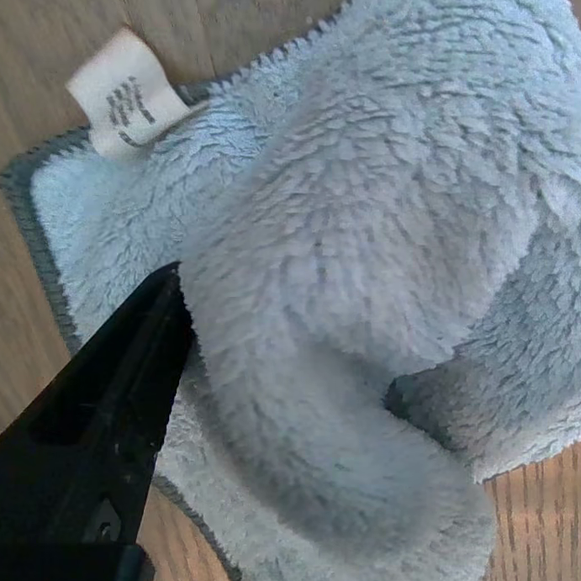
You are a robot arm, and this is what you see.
[request] Determine whether the white label seen at <126, 93> is narrower than 0.044 metres.
[reply] yes
[request] distance from camera to the white label seen at <126, 93> in metres? Tell me briefly.
[reply] Depth: 0.113 metres.
